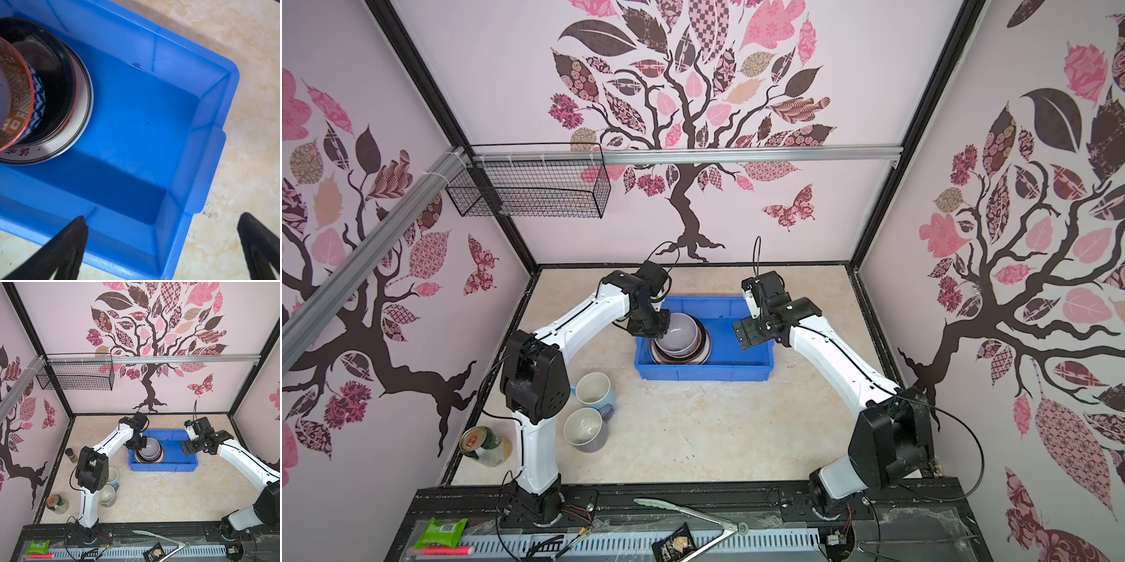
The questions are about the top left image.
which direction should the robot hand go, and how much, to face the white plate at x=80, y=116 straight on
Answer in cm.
left by 11.6, up by 0.6
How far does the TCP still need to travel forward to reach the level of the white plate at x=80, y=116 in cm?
15.3
